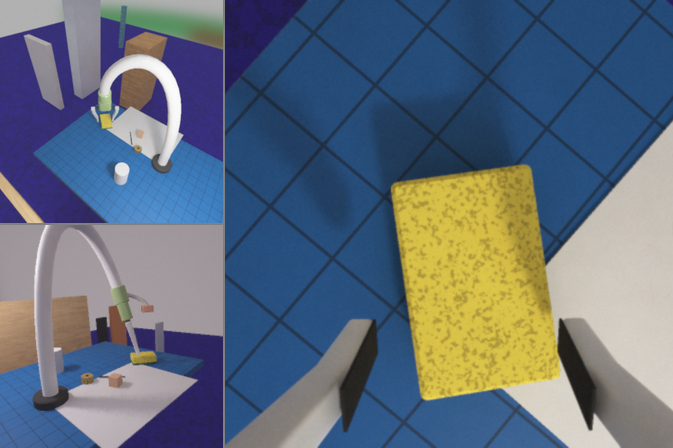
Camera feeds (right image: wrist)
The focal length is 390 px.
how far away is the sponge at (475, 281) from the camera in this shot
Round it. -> Around 15 centimeters.
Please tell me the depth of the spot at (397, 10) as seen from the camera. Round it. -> Around 19 centimeters.
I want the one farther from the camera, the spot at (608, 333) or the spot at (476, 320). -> The spot at (608, 333).
